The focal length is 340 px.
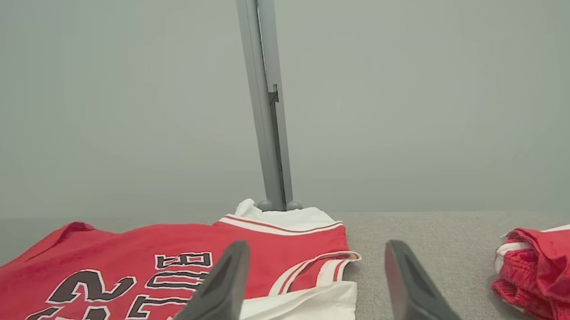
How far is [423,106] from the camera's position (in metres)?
0.672

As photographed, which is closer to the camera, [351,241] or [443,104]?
[351,241]

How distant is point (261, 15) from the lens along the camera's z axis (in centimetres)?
69.6

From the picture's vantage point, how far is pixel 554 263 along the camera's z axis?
0.203 metres

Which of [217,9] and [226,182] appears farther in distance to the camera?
[226,182]

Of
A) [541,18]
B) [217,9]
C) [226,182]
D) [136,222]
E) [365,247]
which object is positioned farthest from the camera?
[226,182]

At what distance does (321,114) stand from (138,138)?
437mm

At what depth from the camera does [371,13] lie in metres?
0.646

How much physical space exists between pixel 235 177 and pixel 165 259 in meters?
0.478

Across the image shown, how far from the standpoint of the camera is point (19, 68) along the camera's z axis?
0.827m

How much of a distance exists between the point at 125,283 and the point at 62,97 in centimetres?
67.7

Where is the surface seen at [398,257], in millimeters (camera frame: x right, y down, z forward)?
(32, 28, 90)

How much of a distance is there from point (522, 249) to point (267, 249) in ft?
0.766

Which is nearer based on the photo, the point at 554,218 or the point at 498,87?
the point at 554,218

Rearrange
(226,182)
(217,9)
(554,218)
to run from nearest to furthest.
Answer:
(554,218), (217,9), (226,182)

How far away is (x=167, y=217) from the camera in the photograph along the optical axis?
49.9 cm

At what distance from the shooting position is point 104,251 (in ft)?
1.183

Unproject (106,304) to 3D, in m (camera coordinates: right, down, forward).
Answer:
(-0.158, 0.127, 0.287)

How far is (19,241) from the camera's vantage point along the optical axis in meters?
0.461

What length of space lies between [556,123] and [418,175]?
276 millimetres

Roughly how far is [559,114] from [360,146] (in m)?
0.384

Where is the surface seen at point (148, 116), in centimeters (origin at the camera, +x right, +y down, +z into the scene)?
(-30.8, -9.5, 80.9)

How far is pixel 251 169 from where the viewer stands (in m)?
0.808
